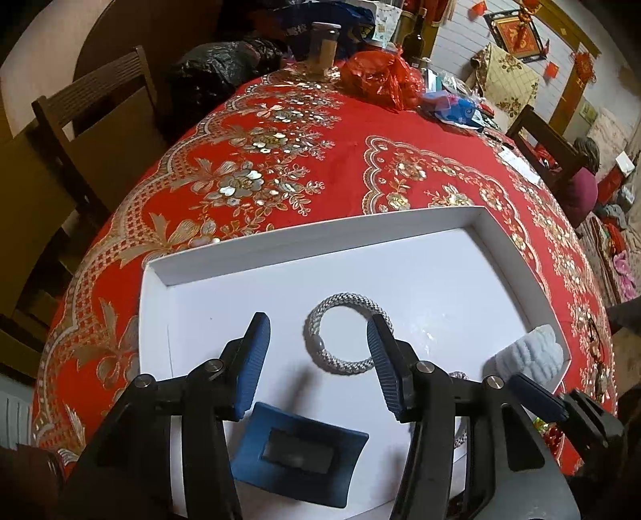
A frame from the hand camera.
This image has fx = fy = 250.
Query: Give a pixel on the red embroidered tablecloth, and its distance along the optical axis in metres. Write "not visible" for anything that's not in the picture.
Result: [281, 160], 0.283 m
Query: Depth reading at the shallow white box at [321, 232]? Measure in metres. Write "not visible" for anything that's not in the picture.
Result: 0.190 m
